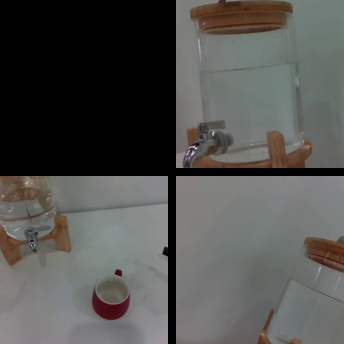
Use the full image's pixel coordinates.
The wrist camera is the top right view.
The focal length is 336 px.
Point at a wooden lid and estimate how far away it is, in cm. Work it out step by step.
Location: (241, 13)
Opposite edges: (190, 11), (292, 11)
Span in the image = 292 - 190 = 102 px
True span ~ 14.3 cm
Distance from the camera = focal length * true span / span in the image = 336 * 14.3 / 102 = 47.1 cm
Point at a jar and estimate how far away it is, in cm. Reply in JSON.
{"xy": [248, 88], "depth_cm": 45.7}
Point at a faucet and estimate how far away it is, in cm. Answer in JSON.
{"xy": [204, 145], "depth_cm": 45.2}
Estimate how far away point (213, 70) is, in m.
0.463
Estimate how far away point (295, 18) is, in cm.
65.2
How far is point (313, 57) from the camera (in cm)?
63.1
